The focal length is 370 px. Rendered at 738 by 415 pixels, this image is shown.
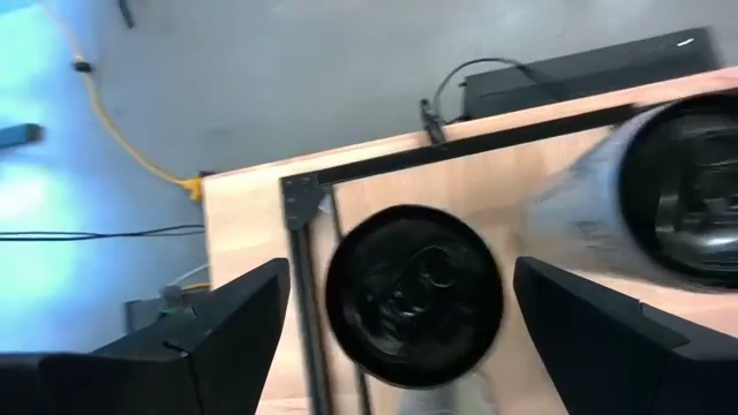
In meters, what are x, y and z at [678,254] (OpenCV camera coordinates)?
(0.082, 0.012, 0.098)

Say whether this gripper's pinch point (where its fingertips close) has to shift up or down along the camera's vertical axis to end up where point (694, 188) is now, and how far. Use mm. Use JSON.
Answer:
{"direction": "up", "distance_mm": 25}

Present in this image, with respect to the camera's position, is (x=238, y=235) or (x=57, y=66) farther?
(x=57, y=66)

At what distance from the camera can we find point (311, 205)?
1.365ft

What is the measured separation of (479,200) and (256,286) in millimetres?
206

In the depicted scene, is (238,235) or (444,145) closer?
(444,145)

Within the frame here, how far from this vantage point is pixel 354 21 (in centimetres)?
140.3

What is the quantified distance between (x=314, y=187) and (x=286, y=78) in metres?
1.158

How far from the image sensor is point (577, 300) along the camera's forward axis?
3.11 inches

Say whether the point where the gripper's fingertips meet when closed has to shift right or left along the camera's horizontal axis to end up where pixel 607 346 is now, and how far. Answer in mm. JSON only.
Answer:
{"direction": "right", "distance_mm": 35}

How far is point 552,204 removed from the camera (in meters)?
0.169

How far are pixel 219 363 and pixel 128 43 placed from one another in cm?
198.8

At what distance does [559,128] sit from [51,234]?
2.006m

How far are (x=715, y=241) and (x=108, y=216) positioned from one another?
6.093 ft

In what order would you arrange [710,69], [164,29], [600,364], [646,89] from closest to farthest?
[600,364]
[646,89]
[710,69]
[164,29]

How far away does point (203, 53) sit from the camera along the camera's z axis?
1520mm

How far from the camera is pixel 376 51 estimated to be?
1.376 m

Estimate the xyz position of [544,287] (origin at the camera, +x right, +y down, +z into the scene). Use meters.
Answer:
(0.042, 0.019, 0.090)

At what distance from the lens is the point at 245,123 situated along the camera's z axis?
57.21 inches

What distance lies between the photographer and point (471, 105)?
0.790 meters

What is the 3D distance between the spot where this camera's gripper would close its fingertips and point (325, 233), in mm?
323

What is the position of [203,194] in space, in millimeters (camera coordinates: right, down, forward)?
(-214, -21, 474)

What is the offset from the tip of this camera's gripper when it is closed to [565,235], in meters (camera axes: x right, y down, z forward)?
(0.070, -0.009, 0.045)

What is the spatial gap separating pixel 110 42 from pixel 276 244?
1748 millimetres

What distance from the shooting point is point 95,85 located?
1.610 meters

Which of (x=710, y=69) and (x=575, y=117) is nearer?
(x=575, y=117)

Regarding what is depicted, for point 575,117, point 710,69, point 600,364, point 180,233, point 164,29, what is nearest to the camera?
point 600,364
